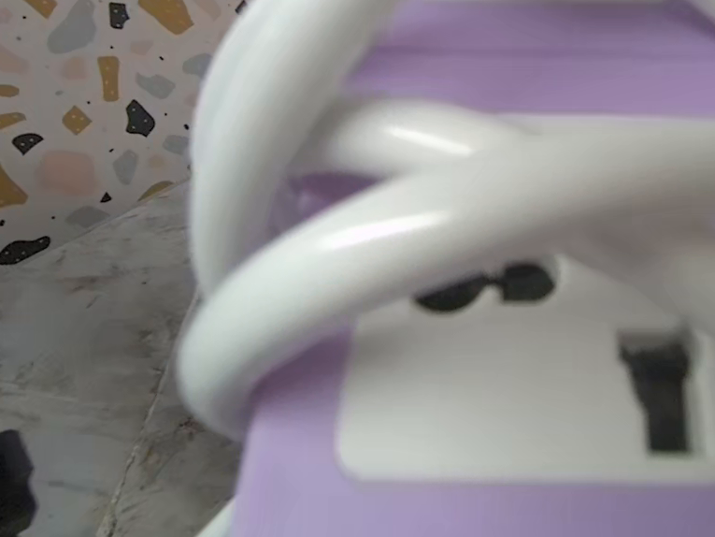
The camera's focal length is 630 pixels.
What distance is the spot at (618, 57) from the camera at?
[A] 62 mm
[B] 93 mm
A
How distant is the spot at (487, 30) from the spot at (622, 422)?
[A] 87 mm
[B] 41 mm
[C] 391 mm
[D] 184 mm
B
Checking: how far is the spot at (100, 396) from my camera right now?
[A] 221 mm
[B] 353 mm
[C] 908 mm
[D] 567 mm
D
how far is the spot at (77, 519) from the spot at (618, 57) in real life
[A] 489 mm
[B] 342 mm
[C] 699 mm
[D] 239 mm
A
